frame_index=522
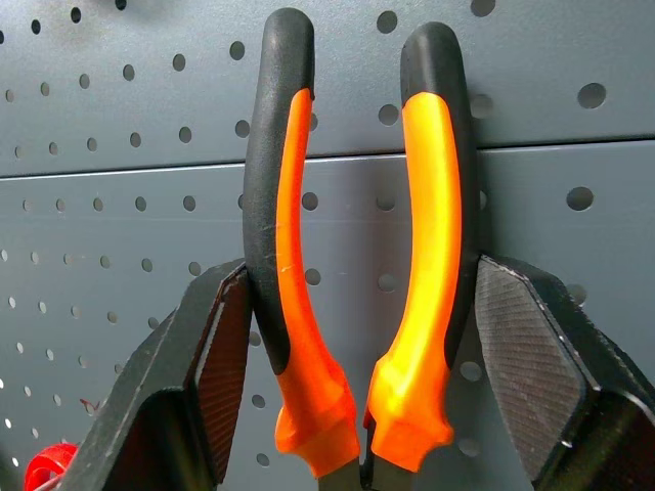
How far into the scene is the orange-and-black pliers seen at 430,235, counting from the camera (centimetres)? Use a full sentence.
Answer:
The orange-and-black pliers seen at 430,235 have a depth from the camera of 8.7 centimeters.
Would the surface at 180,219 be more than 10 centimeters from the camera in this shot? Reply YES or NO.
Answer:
YES
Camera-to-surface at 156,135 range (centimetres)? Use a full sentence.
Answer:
Along the camera's viewing axis, the surface at 156,135 is 16.6 centimeters out.
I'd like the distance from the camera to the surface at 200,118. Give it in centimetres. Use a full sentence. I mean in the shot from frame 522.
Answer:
The range from the camera to the surface at 200,118 is 15.5 centimeters.
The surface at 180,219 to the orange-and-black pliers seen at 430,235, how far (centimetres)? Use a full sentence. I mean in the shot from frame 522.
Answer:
Taking depth into account, the surface at 180,219 and the orange-and-black pliers seen at 430,235 are 11.4 centimeters apart.
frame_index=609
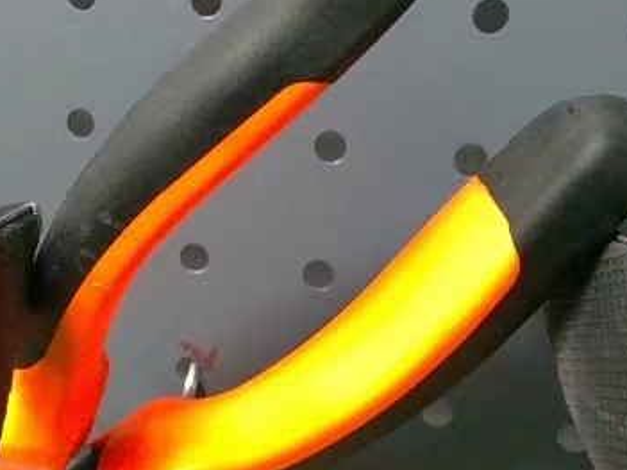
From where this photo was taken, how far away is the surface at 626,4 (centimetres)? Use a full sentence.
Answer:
Judging by eye, the surface at 626,4 is 12.7 centimeters from the camera.
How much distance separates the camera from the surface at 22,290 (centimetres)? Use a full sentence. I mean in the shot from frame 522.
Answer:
Measured from the camera, the surface at 22,290 is 22.1 centimeters away.
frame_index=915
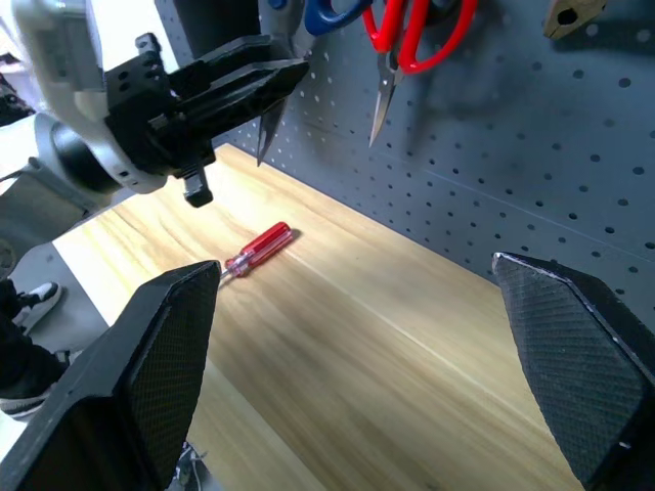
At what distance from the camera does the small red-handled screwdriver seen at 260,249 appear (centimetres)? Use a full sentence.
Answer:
In this image, the depth of the small red-handled screwdriver seen at 260,249 is roughly 47.6 centimeters.
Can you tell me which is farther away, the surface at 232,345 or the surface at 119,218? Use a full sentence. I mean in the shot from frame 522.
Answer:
As for the surface at 232,345 and the surface at 119,218, the farther away is the surface at 119,218.
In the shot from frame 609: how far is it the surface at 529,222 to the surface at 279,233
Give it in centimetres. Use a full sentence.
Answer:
distance from the surface at 529,222 to the surface at 279,233 is roughly 6.5 centimeters
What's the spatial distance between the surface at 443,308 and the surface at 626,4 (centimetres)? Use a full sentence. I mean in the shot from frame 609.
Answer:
From the surface at 443,308 to the surface at 626,4 it is 7.0 centimeters.
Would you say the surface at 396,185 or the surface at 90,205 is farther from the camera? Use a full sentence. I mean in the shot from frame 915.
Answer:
Of the two, the surface at 396,185 and the surface at 90,205, the farther is the surface at 396,185.
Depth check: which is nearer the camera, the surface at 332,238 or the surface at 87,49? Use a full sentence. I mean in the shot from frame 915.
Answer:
Measured from the camera, the closer of the surface at 332,238 and the surface at 87,49 is the surface at 87,49.
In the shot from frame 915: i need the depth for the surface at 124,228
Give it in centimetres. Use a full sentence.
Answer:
In camera coordinates, the surface at 124,228 has a depth of 56.4 centimeters.
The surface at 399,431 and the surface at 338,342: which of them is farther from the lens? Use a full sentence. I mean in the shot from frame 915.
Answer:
Of the two, the surface at 399,431 and the surface at 338,342, the farther is the surface at 338,342.
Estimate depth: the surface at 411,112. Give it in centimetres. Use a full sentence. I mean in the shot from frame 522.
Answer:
The z-distance from the camera to the surface at 411,112 is 9.1 centimeters.
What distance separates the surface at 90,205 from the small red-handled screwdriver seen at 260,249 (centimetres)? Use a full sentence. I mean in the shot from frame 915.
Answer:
The vector from the surface at 90,205 to the small red-handled screwdriver seen at 260,249 has a length of 23.6 centimeters.
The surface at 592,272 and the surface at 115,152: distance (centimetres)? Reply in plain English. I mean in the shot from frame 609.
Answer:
Straight-line distance, the surface at 592,272 to the surface at 115,152: 5.8 centimeters.
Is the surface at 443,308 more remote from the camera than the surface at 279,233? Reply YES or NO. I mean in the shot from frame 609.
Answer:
NO
